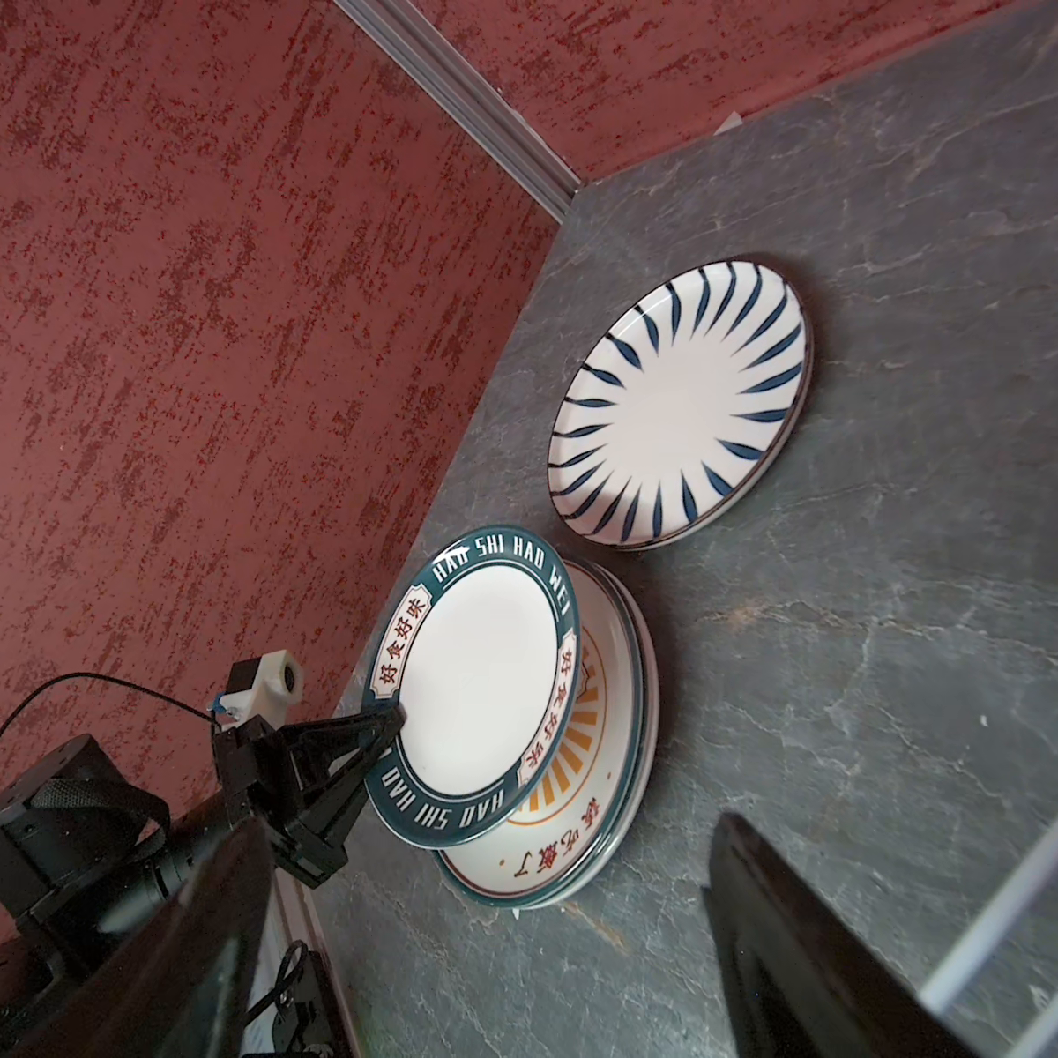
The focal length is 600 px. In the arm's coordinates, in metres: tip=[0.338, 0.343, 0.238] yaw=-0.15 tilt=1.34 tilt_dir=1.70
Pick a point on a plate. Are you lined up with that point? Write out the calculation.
Plate: pixel (687, 391)
Spot straight below the gripper: (981, 975)
Offset right in the image ≈ -0.015 m
Offset up in the image ≈ 0.301 m
Image right, in the arm's axes = (cos(yaw), sin(yaw)) = (cos(-0.15), sin(-0.15)) = (0.989, -0.149)
Image up, in the arm's axes = (-sin(yaw), cos(yaw)) = (0.149, 0.989)
Move = offset right × image right + offset up × image up = -0.015 × (0.989, -0.149) + 0.301 × (0.149, 0.989) = (0.030, 0.300) m
Goal = tip + move = (0.338, 0.343) + (0.030, 0.300) = (0.368, 0.643) m
Distance to move = √(0.030² + 0.300²) = 0.301 m
Lined up (within 0.02 m)? 0.301 ≥ 0.02, so no
